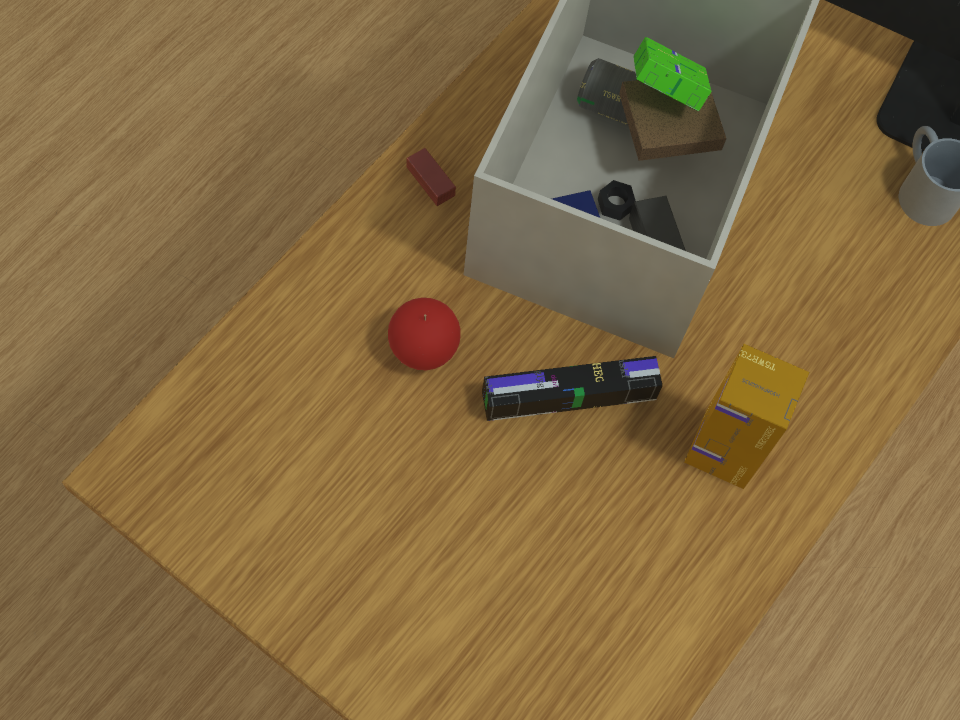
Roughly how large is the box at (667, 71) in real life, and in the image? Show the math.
Physical size: about 9.8 cm
Edge pixels: (634, 54), (709, 94)
Apparent size = sqrt((709 - 634)^2 + (94 - 54)^2) = 85 px
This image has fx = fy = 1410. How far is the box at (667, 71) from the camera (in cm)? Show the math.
Distance = focal length * physical size / apparent size = 1410 * 9.8 / 85 = 162.6 cm
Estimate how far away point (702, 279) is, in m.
1.43
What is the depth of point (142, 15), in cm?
272.2
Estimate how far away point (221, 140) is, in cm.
262.0
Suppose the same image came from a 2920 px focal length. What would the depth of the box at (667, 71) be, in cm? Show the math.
Distance = focal length * physical size / apparent size = 2920 * 9.8 / 85 = 336.7 cm
